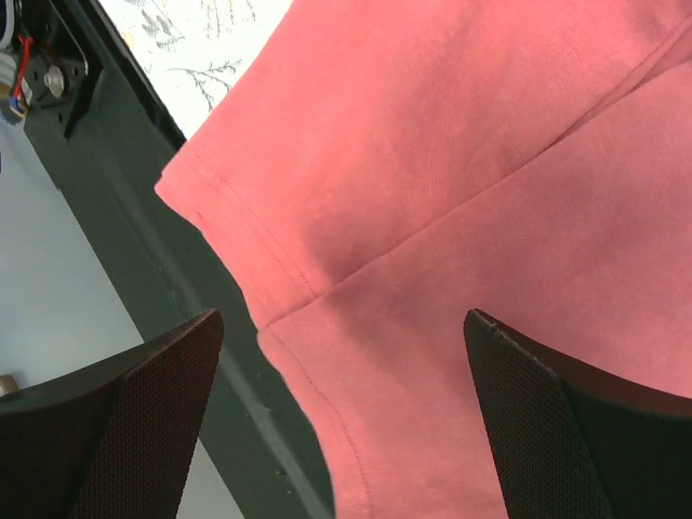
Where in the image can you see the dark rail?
[162,281]

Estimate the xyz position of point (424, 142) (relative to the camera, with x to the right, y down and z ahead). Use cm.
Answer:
(3.0, -4.7, 16.3)

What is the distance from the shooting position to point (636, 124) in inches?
4.89

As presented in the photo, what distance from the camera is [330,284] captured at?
0.19 metres

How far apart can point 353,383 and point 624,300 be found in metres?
0.11

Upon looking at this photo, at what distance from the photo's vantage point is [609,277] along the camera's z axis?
137 mm

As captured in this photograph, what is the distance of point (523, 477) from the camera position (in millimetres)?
99

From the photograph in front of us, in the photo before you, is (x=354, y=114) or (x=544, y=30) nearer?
(x=544, y=30)

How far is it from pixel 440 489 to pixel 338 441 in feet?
0.17

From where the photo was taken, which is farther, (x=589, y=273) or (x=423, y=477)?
(x=423, y=477)

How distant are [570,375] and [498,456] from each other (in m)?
0.04

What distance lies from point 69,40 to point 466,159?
0.27 m

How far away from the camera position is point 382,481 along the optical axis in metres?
0.20

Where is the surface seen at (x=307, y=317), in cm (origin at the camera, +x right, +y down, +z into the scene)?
(-1.8, 2.4, 19.3)

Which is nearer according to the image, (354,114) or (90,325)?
(354,114)

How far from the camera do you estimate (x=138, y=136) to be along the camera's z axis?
0.26 m

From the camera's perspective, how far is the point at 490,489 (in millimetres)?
173

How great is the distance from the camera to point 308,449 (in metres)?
0.23
